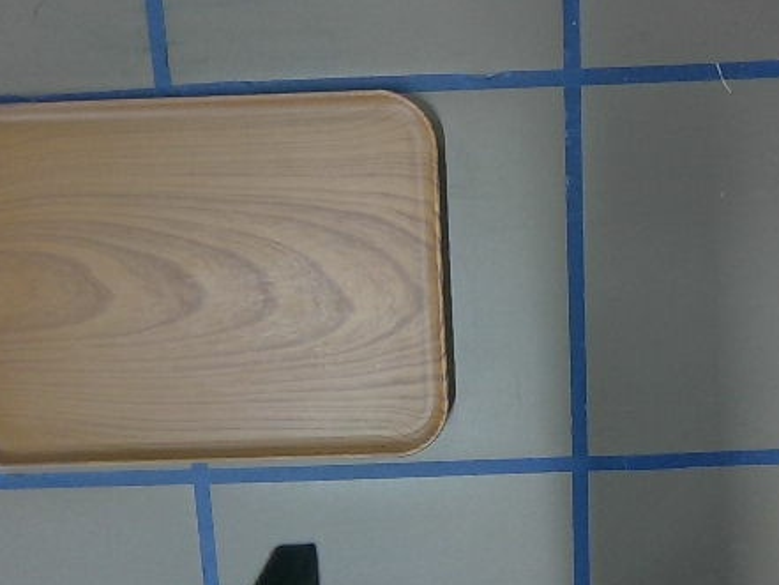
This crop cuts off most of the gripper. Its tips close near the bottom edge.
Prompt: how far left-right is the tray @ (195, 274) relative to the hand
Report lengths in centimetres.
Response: 19.9 centimeters to the left

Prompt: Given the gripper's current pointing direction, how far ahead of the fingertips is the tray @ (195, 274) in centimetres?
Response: Approx. 34.4 centimeters

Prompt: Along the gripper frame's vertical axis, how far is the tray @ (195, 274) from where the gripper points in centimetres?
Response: 1.7 centimeters up

